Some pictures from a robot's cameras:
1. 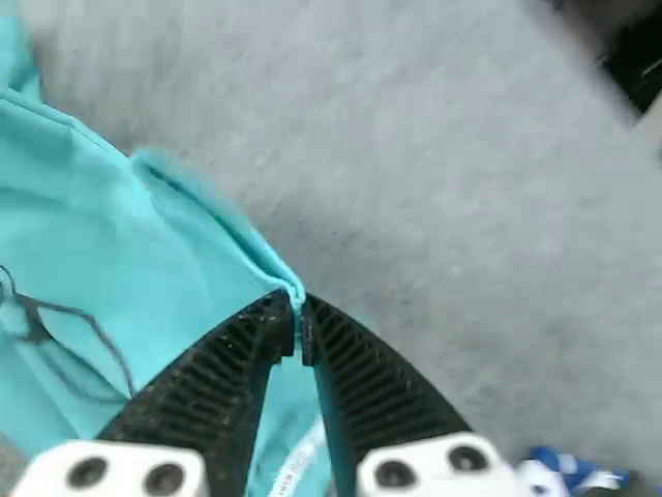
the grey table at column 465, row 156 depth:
30.9 centimeters
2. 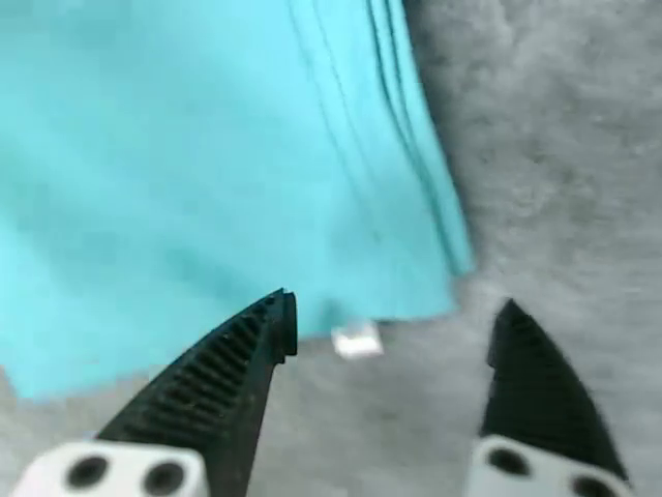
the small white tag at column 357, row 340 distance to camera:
16.8 centimeters
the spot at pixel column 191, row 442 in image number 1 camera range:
8.2 centimeters
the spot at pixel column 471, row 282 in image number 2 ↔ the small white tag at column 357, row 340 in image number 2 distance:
4.4 centimeters
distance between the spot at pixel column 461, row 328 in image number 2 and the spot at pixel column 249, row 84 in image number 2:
10.8 centimeters
